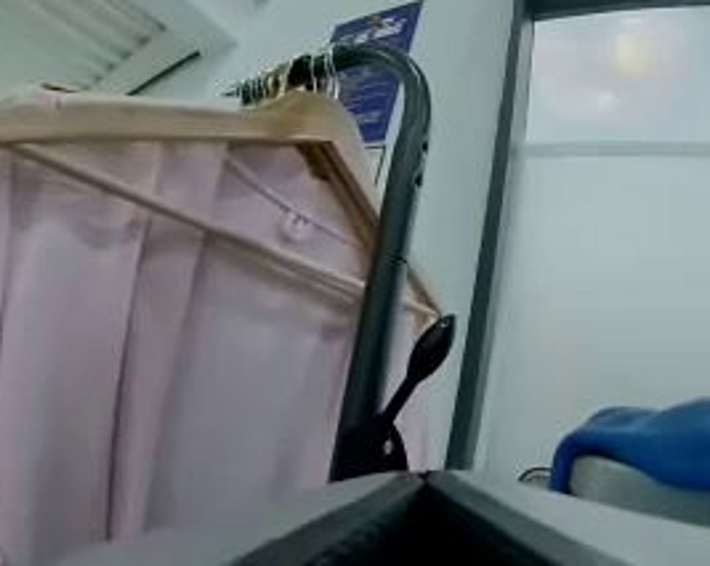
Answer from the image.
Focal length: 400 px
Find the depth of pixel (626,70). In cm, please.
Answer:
Approximately 94.6 centimeters.
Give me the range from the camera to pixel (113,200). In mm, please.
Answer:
The depth is 224 millimeters.
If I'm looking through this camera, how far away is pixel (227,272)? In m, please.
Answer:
The camera is 0.296 meters from pixel (227,272).
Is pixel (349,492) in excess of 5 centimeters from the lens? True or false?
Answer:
True
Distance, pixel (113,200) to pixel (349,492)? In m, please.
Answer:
My estimate is 0.216 meters.
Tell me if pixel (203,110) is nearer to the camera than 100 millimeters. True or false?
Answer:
False
